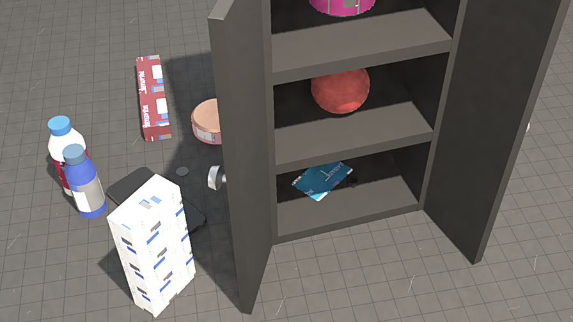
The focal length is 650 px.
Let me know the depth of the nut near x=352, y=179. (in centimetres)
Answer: 99.0 cm
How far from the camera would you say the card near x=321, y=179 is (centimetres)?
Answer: 99.6 cm
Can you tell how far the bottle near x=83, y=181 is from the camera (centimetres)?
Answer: 91.5 cm
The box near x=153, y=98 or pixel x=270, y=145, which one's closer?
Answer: pixel x=270, y=145
